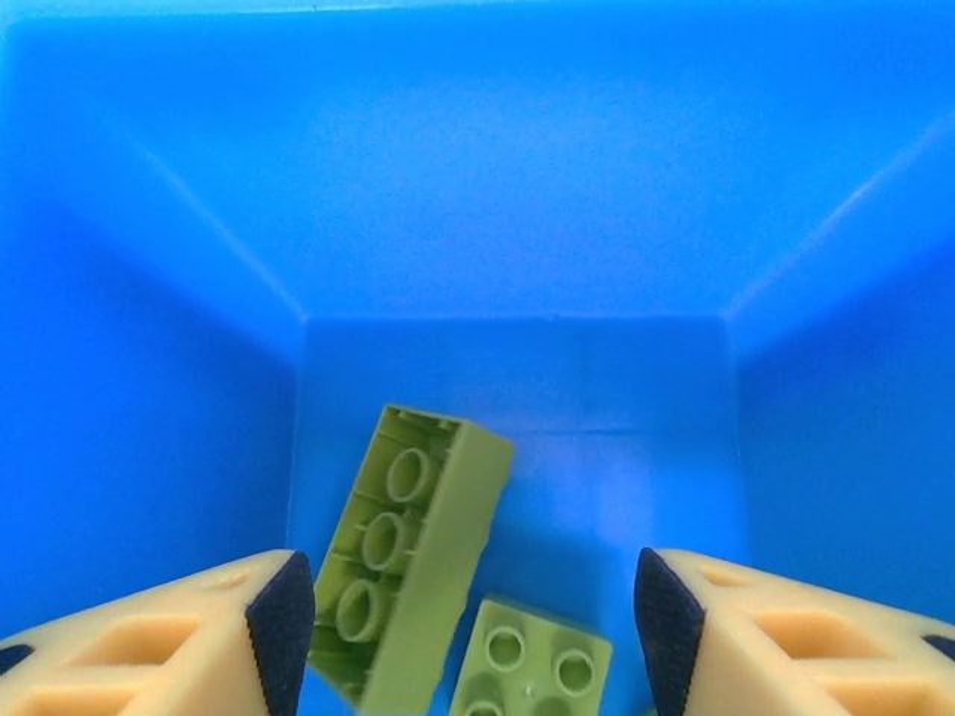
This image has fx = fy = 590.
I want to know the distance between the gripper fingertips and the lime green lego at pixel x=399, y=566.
0.042 m
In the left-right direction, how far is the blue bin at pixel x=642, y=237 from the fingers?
right 0.039 m
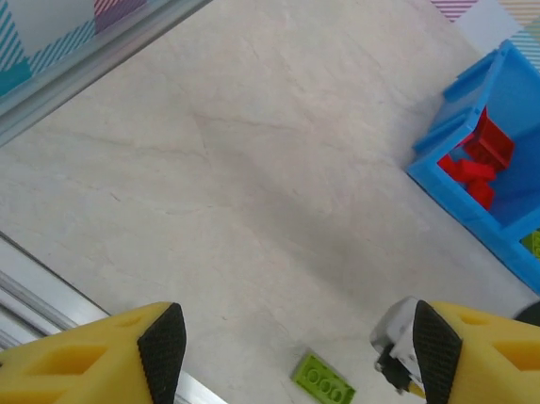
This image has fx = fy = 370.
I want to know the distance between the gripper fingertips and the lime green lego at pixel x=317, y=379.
0.312 m
